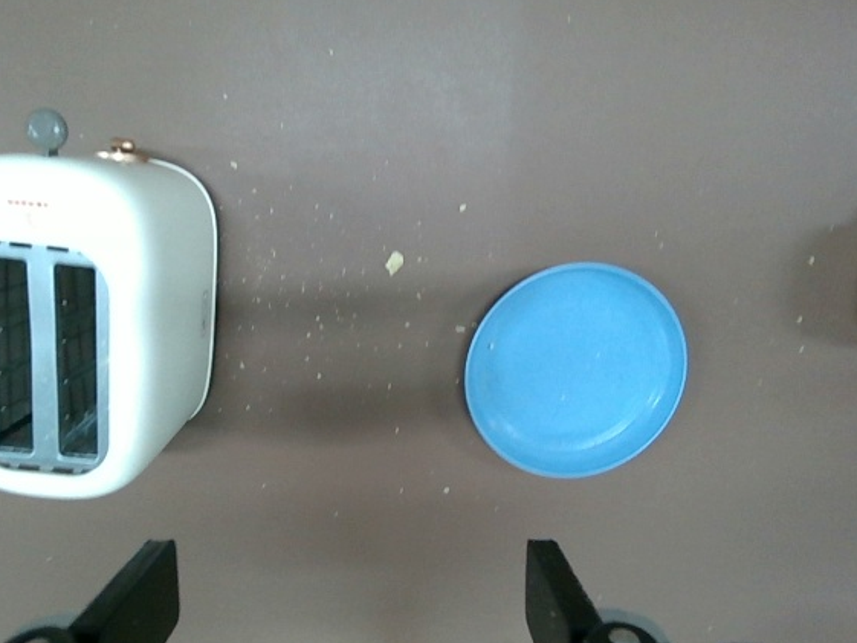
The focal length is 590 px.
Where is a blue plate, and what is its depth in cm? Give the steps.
Position in the image: (578, 359)
Edge pixels: (495, 451), (656, 290)
Size in pixels = sqrt((656 - 495)^2 + (451 - 290)^2) = 228 px
Actual size ≈ 20.0 cm
Depth = focal length * actual size / size in pixels = 590 * 20.0 / 228 = 51.8 cm
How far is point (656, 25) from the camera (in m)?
0.475
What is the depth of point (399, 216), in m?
0.508
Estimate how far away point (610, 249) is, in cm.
51.9
